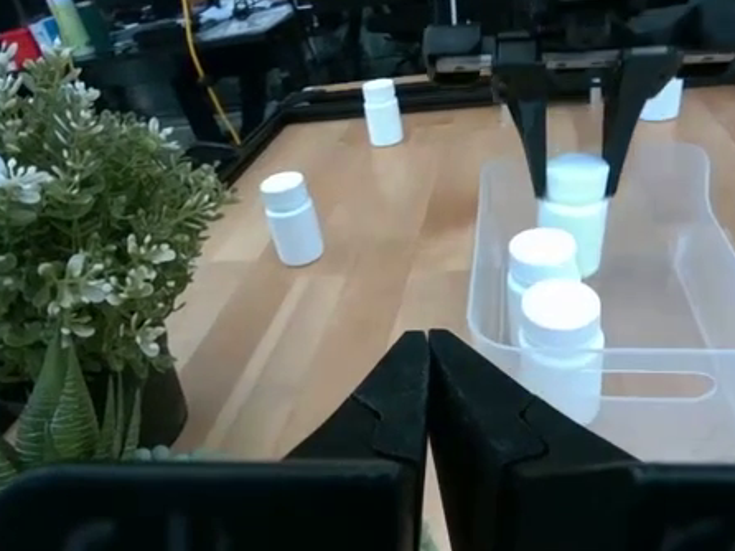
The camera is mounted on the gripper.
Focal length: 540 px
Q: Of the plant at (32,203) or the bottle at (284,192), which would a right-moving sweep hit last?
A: the bottle
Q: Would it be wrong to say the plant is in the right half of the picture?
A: yes
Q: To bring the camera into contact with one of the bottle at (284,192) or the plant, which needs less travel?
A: the plant
